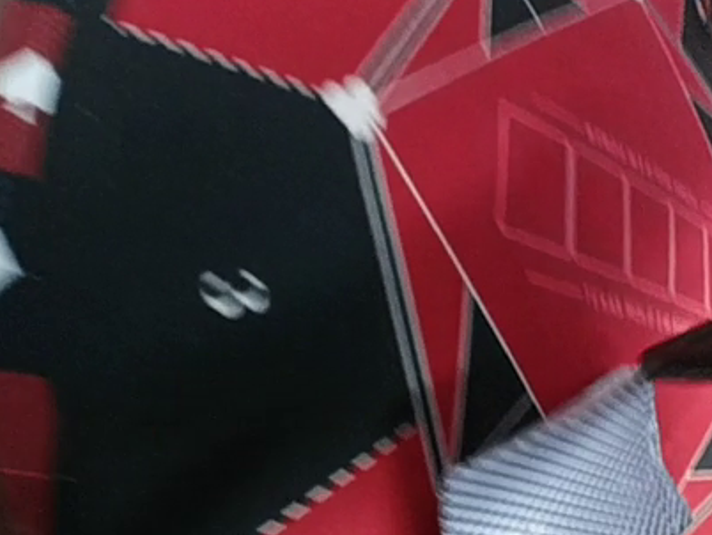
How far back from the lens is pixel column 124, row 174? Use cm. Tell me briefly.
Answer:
13.0 centimetres from the camera.
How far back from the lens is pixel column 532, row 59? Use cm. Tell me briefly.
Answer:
21.1 centimetres from the camera.
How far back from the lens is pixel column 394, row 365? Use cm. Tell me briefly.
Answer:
16.0 centimetres from the camera.
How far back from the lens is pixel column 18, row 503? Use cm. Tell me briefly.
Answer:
10.6 centimetres from the camera.
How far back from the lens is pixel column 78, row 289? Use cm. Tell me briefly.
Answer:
12.1 centimetres from the camera.
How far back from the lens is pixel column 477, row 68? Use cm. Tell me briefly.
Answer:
19.4 centimetres from the camera.
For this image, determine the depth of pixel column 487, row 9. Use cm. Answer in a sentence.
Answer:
Pixel column 487, row 9 sits about 20.3 centimetres away.
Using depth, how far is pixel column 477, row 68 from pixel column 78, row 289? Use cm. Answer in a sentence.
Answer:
My estimate is 14.4 centimetres.
